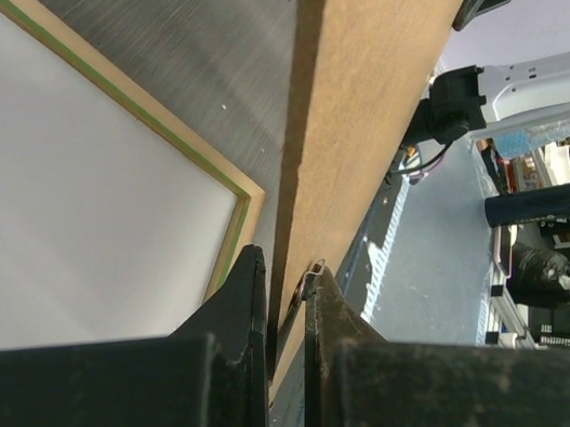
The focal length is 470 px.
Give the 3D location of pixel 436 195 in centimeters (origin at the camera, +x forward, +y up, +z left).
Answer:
(82.3, 3.3, -27.1)

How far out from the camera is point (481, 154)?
41.77 inches

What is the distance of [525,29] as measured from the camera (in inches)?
33.31

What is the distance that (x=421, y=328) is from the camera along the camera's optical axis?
2.299 ft

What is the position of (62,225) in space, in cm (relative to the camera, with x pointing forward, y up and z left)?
(32.6, -0.8, 15.3)

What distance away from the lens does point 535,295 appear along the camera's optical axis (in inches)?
116.41

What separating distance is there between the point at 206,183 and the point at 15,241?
16.6 cm

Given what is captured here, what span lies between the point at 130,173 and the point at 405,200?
0.47 m

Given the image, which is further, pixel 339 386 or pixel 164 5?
pixel 164 5

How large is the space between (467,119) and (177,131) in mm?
409

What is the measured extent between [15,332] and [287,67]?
15.58 inches

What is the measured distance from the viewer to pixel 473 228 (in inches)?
36.74

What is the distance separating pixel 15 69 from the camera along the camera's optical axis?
318mm

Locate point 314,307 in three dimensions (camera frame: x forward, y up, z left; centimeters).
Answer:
(10.3, -2.1, -0.7)

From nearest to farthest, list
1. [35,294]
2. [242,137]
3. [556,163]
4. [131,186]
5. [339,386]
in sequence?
1. [339,386]
2. [35,294]
3. [131,186]
4. [242,137]
5. [556,163]

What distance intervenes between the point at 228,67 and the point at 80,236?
234 mm

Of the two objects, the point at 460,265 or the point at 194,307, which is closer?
the point at 194,307

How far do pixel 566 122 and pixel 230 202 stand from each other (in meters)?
0.82

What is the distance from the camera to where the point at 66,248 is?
32.5 cm

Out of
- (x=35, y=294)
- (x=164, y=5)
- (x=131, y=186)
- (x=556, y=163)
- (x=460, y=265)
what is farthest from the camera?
(x=556, y=163)

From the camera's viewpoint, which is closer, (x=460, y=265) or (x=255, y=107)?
(x=255, y=107)

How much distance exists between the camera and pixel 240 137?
47.5 centimetres

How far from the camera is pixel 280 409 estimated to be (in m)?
0.45
